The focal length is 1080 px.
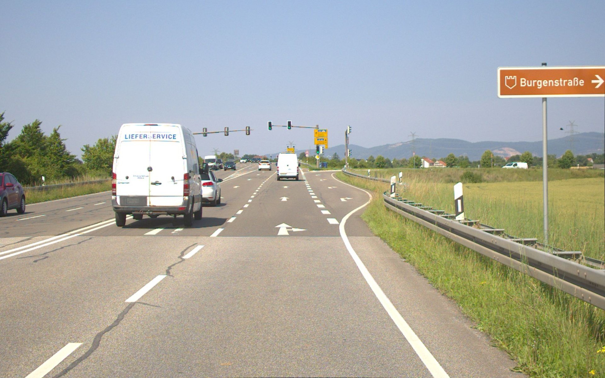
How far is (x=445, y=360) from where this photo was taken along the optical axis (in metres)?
8.86

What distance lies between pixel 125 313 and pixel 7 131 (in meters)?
61.9

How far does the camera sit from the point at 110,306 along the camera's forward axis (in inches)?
476

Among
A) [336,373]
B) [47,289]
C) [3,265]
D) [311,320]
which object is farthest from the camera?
[3,265]

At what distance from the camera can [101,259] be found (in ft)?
59.7

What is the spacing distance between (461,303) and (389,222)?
16643 millimetres

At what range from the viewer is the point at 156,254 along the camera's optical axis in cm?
1898

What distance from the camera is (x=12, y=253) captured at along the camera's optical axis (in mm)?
18947

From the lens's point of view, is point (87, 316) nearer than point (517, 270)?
Yes

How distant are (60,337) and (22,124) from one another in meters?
64.6

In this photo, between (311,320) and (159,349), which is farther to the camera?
(311,320)

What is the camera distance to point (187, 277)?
1530cm

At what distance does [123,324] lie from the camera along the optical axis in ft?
35.2

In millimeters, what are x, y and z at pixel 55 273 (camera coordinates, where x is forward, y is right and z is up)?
(15618, -3539, -1277)

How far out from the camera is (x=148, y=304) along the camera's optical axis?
12.4m

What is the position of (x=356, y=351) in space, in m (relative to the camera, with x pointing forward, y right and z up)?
(9.18, 0.48, -1.41)

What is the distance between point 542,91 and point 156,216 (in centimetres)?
1470

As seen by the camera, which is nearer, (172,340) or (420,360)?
(420,360)

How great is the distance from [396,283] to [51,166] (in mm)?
62034

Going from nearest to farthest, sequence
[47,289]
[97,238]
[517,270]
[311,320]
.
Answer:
[311,320] → [517,270] → [47,289] → [97,238]

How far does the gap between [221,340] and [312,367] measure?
1528 millimetres

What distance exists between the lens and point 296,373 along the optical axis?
26.8 ft

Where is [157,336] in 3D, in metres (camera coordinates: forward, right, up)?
(9.97, -1.32, -1.39)
